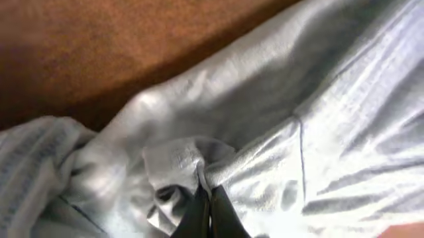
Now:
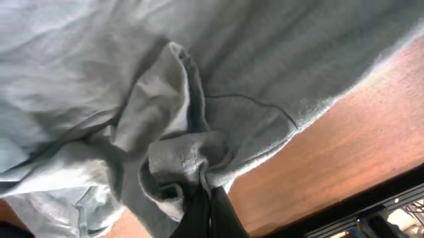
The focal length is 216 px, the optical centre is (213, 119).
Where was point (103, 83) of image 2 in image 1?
hidden
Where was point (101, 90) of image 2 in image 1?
hidden
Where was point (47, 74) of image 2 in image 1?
hidden
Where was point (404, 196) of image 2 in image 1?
out of view
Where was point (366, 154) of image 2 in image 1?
out of view
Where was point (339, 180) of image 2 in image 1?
out of view
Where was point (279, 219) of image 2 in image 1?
out of view
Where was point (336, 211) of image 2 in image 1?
out of view
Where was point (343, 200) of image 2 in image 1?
out of view
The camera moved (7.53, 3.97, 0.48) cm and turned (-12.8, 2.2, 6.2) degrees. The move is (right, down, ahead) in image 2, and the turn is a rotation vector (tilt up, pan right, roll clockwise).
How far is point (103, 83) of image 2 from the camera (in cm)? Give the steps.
In image 1: hidden, so can't triangulate
Depth: about 13.8 cm
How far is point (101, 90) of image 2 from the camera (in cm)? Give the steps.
In image 1: hidden, so can't triangulate
Depth: about 14.0 cm
